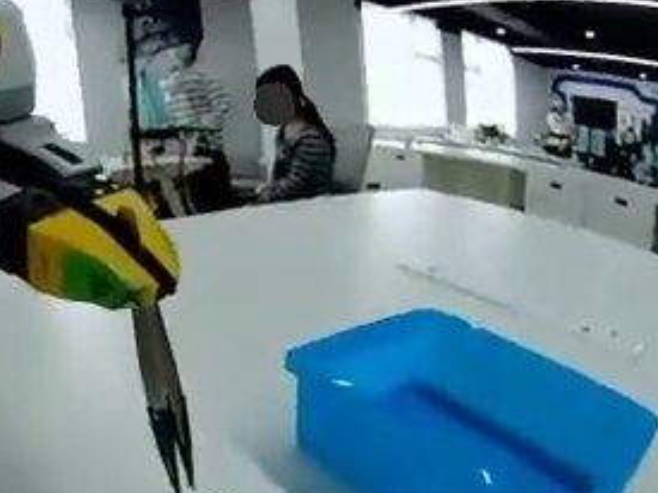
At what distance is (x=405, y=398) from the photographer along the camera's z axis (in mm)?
305

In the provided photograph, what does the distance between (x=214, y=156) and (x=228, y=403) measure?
8.087 ft

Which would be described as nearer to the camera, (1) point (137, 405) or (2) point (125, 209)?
(2) point (125, 209)

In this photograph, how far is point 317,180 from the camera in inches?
89.23

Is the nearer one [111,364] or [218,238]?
[111,364]

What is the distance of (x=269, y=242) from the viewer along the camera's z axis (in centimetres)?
69.4

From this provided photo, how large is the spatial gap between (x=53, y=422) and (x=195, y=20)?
73.06 inches

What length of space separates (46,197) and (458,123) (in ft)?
22.07

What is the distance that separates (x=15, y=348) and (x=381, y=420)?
0.32 metres

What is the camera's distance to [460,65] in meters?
6.35

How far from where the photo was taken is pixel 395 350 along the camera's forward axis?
0.30 metres

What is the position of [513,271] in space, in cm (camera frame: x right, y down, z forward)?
(23.3, 1.9, 60.9)

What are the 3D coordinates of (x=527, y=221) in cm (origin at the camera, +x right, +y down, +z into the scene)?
(40.8, -7.1, 98.5)

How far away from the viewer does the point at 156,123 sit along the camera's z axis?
6.306 feet

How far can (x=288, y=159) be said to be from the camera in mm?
2290

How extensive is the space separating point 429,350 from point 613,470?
140mm

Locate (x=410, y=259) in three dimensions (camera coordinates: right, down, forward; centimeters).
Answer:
(10.1, 1.3, 62.6)

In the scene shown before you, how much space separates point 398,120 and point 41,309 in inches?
222.64

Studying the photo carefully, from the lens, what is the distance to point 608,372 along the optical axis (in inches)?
14.35

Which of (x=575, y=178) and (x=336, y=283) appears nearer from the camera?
(x=336, y=283)

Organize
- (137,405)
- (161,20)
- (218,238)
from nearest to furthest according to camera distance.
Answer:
(137,405) < (218,238) < (161,20)

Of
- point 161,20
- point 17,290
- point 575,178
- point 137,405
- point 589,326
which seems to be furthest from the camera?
point 575,178

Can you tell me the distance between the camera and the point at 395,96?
18.730 feet
